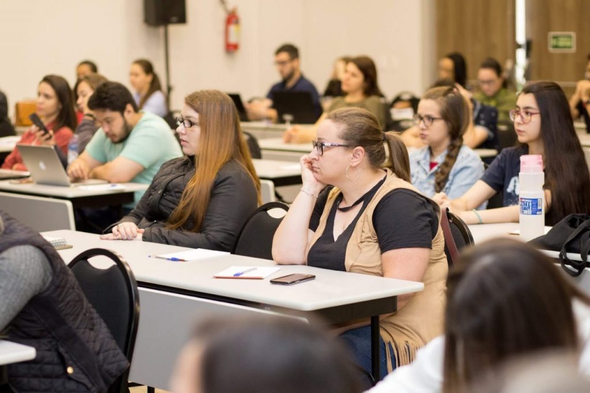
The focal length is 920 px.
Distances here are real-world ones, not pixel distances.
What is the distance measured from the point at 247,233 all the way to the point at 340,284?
0.89m

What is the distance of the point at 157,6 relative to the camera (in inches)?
410

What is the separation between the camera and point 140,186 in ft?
16.5

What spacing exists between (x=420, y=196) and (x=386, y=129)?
4862 mm

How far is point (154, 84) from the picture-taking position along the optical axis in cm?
831

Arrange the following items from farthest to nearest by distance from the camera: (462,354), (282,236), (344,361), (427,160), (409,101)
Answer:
(409,101), (427,160), (282,236), (462,354), (344,361)

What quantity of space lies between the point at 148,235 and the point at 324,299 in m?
1.47

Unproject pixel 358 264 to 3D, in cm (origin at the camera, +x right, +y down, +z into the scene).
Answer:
(20, 22, 291)

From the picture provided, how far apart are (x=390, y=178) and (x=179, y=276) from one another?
2.47 ft

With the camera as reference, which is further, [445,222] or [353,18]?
[353,18]

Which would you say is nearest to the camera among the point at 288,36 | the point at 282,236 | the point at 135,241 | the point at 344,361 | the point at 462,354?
the point at 344,361

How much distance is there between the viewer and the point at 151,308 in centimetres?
294

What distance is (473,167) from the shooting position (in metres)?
4.51

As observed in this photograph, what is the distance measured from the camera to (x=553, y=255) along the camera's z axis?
3191 mm

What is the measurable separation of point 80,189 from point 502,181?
2.27m

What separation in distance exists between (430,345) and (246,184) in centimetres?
242

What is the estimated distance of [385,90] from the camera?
1178 cm

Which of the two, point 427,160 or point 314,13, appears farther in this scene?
point 314,13

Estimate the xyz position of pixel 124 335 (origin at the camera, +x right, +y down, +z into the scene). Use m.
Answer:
(-0.45, 0.36, 2.41)

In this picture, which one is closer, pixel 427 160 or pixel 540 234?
pixel 540 234

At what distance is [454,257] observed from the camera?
3.10 metres

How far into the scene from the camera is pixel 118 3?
34.1 ft

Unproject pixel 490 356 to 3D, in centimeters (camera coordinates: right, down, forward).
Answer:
(22, 18, 103)
